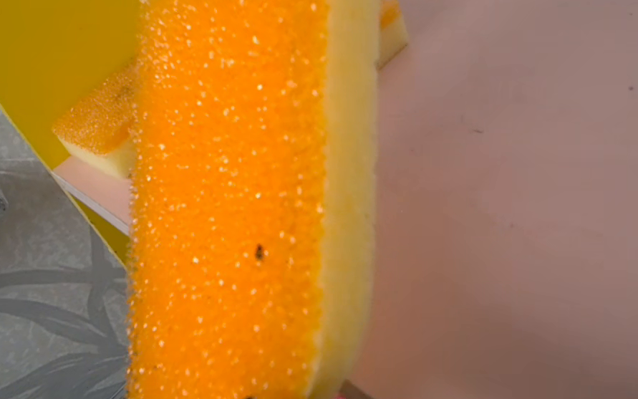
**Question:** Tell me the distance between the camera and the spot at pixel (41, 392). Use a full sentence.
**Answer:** The spot at pixel (41, 392) appears at a camera distance of 650 mm.

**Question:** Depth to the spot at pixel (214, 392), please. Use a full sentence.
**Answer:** The spot at pixel (214, 392) sits 105 mm from the camera.

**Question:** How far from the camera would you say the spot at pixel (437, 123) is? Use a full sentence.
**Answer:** The spot at pixel (437, 123) appears at a camera distance of 176 mm.

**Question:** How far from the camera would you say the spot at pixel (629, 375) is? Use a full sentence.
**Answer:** Along the camera's viewing axis, the spot at pixel (629, 375) is 106 mm out.

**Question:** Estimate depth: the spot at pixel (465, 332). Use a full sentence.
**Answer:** From where the picture was taken, the spot at pixel (465, 332) is about 122 mm away.

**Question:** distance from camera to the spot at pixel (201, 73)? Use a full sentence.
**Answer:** The z-distance from the camera to the spot at pixel (201, 73) is 108 mm.

